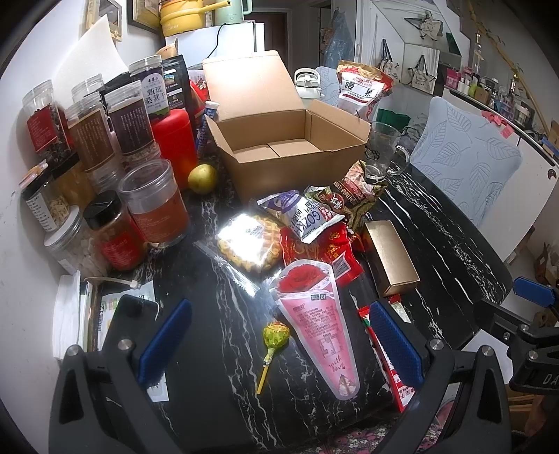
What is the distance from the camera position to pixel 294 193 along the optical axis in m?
0.273

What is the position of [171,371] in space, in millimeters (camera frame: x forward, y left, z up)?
(178, 117, -147)

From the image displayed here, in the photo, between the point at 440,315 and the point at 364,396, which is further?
the point at 440,315

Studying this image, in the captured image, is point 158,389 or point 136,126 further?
point 136,126

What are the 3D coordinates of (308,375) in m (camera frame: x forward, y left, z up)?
(0.182, -0.030, -0.141)

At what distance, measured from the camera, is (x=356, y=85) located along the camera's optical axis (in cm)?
43.9

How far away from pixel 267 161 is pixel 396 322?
0.875ft

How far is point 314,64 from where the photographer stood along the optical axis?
2.460 m

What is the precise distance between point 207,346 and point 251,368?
0.178 feet

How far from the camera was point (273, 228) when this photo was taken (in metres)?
0.285

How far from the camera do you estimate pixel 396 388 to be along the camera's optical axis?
0.508 feet

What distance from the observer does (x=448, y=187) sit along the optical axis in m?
0.592

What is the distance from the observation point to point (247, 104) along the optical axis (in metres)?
0.446

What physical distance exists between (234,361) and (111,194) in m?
0.259

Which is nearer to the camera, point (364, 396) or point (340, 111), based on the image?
point (364, 396)

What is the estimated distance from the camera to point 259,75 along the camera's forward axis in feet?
1.505

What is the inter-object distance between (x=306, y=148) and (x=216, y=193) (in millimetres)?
256

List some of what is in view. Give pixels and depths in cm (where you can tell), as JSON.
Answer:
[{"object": "pink cone packet", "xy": [321, 332], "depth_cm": 19.2}, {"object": "open cardboard box", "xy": [290, 154]}]
